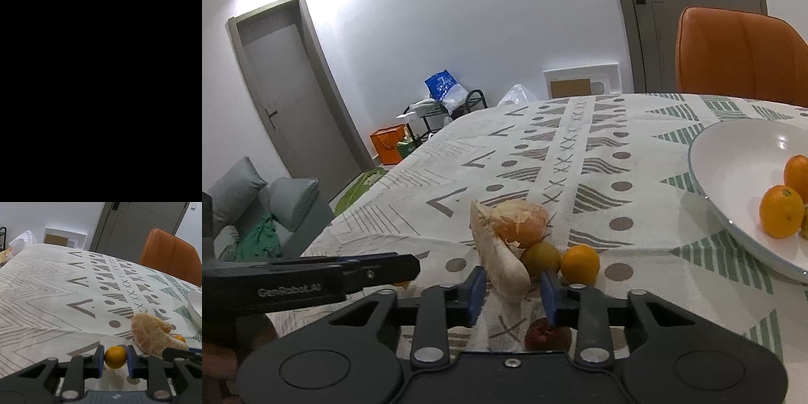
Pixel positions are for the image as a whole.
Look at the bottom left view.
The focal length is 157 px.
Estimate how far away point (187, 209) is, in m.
1.41
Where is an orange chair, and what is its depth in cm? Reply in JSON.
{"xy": [172, 255], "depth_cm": 82.1}
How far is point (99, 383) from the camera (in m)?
0.15
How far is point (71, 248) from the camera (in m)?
0.45
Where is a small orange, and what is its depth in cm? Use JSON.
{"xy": [115, 357], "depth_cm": 13.0}
